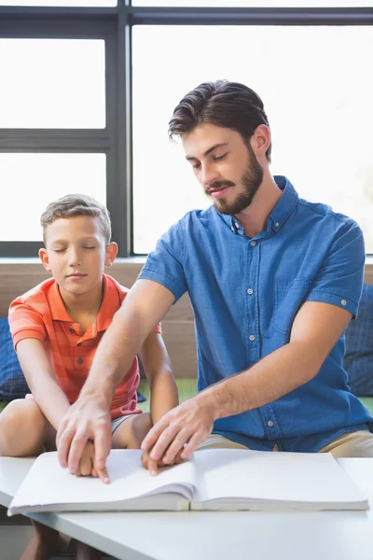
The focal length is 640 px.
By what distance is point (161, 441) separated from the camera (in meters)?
1.00

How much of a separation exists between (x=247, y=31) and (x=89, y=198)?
5.65ft

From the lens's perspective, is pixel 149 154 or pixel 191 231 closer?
pixel 191 231

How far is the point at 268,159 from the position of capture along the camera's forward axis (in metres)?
1.66

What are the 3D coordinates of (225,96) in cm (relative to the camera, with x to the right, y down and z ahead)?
(9, -44, 153)

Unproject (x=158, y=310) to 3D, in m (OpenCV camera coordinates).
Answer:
(-0.07, 0.07, 1.51)

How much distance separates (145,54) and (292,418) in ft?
7.14

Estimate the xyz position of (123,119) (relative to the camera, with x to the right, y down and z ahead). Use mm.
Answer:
(-290, -737, 2945)

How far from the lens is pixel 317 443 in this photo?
1.46m

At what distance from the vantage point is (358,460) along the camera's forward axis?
1.12 metres

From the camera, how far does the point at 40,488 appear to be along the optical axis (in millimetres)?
920

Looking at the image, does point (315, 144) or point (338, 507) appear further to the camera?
point (315, 144)

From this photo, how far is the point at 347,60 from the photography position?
3.05 m

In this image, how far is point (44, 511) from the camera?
0.87 metres

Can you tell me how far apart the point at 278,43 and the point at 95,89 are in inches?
35.4

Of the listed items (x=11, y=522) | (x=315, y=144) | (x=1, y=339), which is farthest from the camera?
(x=315, y=144)

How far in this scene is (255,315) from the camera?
4.91ft

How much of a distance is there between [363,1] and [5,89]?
1747 millimetres

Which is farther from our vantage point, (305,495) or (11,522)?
(11,522)

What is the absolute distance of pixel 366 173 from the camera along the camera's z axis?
10.1 ft

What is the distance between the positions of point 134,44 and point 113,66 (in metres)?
0.16

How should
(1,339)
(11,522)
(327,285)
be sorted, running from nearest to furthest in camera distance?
1. (327,285)
2. (11,522)
3. (1,339)

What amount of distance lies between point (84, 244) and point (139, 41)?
70.4 inches
